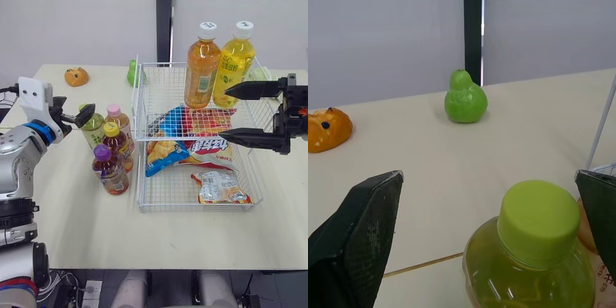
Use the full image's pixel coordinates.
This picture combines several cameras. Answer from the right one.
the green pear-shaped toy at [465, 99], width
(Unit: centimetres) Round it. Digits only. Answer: 7
